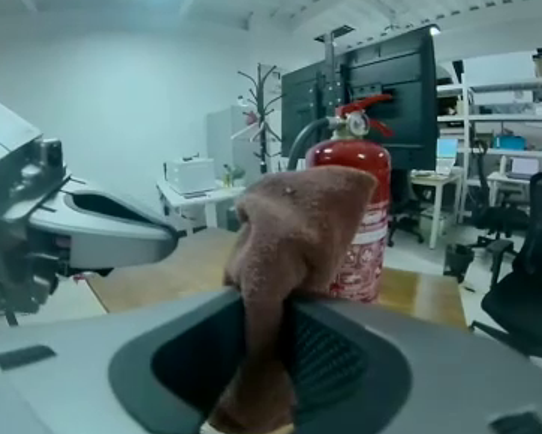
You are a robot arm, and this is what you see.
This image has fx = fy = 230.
Tell me how far into the scene the cloth at <292, 222> sits, measured from the camera. (in centimeters) Leave out the unit.
10.3
For this photo, is the extinguisher at <369, 244> or point <234, 261> closer to the camera?
point <234, 261>
the depth at point <148, 105>, in centimeters? Leave out the unit.
204.7
what is distance between the cloth at <292, 222> and the extinguisher at <369, 244>
(in centimeters) Leave out the unit.
23.9
Can you tell how far point <220, 255> is from the camera, in centimeters? Leave out the unit.
84.4
